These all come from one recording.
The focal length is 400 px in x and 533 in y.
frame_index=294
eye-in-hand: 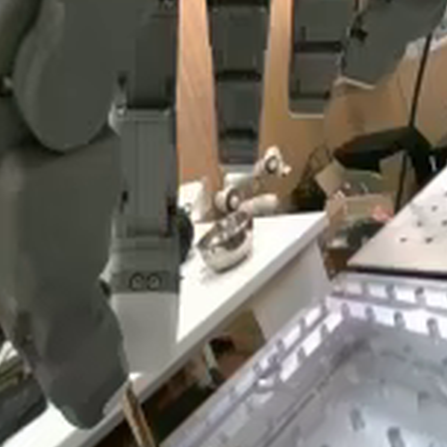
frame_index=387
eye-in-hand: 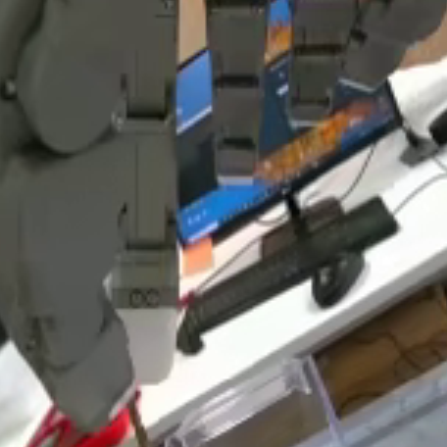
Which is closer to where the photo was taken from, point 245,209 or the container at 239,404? The container at 239,404
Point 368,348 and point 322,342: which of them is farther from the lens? Point 368,348
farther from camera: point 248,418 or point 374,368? Point 374,368
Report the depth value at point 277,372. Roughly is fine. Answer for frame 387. 26 centimetres
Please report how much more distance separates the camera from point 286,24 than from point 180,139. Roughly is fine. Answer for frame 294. 62 centimetres
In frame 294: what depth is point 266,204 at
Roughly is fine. 271 centimetres
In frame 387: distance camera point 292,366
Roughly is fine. 26 centimetres
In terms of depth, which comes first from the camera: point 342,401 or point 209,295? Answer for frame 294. Point 342,401
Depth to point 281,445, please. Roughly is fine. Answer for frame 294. 23 centimetres
